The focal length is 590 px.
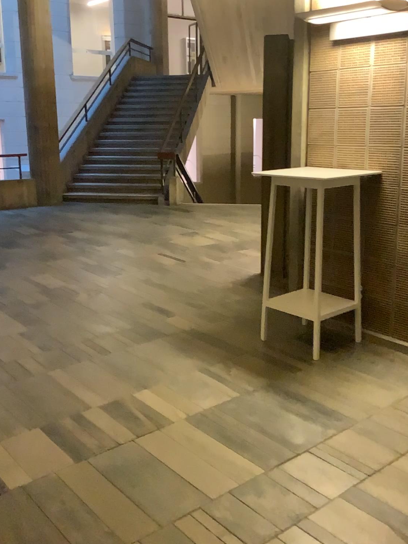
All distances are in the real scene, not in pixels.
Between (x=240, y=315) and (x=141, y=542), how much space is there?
255 cm

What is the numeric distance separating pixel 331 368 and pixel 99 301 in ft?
6.97

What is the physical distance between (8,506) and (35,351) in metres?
1.60

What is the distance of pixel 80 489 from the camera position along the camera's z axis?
250cm

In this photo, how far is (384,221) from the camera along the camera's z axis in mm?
3862

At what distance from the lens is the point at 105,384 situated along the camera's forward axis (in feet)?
11.4

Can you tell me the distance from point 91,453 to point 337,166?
251 cm

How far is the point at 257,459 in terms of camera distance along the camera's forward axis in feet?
8.90

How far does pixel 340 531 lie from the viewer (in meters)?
2.25

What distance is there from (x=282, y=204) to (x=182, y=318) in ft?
3.80

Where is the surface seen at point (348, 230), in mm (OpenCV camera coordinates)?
(1008, -294, 4088)

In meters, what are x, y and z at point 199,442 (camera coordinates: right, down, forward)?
(-0.02, 0.81, 2.85)

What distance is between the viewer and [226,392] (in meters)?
3.36

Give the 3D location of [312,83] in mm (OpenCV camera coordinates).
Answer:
(776, -1347, 4120)

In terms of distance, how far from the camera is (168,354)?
154 inches

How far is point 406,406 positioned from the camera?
125 inches

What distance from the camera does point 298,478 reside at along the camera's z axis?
2.57 meters

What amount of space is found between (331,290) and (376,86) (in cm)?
148
